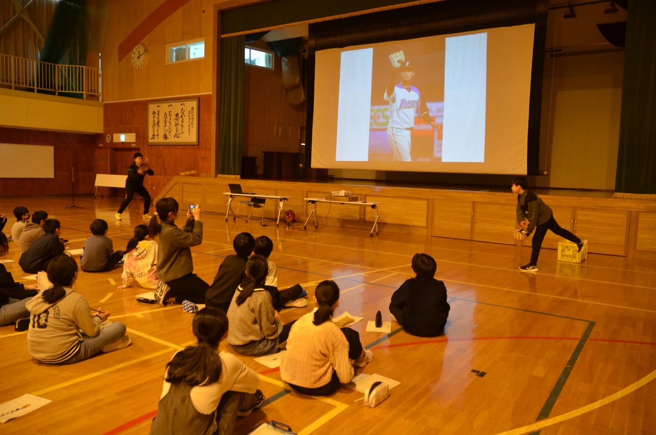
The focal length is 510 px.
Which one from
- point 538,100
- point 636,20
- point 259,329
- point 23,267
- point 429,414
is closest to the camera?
point 429,414

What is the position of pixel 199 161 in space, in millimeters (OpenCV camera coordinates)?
(-3793, -1642, 15156)

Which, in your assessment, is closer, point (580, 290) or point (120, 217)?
point (580, 290)

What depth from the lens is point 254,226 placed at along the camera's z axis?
427 inches

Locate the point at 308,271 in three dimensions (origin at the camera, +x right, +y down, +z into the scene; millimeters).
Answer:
(-245, 681, 6492)

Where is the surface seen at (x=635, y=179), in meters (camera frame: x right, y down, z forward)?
(5.11, -0.64, 8.55)

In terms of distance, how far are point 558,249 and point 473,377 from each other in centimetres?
514

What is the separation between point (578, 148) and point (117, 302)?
496 inches

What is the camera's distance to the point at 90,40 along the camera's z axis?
18.2m

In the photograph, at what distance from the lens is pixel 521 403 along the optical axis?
120 inches

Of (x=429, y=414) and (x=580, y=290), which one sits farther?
(x=580, y=290)

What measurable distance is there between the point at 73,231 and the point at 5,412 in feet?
23.3

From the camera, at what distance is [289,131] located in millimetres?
18031

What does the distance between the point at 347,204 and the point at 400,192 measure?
126 centimetres

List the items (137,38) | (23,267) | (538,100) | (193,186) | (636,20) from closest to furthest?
(23,267) → (636,20) → (538,100) → (193,186) → (137,38)

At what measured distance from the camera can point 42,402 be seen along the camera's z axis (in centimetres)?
284

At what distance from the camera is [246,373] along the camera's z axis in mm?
2393

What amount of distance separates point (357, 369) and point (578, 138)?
40.8ft

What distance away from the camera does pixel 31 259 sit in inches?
219

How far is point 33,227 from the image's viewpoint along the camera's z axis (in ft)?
20.5

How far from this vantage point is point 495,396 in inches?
123

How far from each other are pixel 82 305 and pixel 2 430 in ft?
2.89
